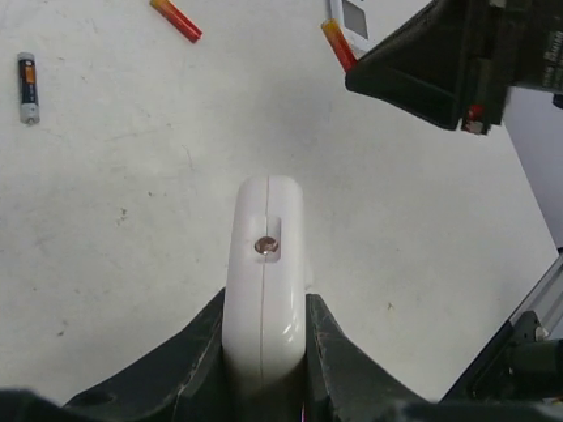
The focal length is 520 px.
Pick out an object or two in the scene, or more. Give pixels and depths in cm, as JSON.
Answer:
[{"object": "red battery", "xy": [175, 17], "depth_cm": 39.8}, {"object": "remote control", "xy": [265, 251], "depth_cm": 11.1}]

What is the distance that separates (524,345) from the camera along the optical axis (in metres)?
0.565

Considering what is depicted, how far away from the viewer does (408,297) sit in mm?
495

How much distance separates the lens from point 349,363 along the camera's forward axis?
0.309ft

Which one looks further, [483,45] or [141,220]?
[141,220]

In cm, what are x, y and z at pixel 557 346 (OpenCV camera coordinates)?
(29.4, 14.5, 53.2)

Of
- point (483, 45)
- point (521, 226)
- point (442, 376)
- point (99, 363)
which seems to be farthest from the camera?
point (521, 226)

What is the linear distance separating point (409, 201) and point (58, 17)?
0.364 metres

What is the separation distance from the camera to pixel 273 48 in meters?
0.473

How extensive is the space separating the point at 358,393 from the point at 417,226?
47.7cm

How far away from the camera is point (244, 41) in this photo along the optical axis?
45.1 centimetres

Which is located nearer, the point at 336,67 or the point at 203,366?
the point at 203,366

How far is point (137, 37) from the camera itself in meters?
0.379

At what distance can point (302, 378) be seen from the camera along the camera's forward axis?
107 millimetres

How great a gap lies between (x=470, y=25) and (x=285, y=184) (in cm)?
18.4

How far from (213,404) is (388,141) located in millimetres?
487

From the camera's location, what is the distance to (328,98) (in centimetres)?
50.4

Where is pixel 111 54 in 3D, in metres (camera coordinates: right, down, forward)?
(-0.116, -0.107, 0.359)
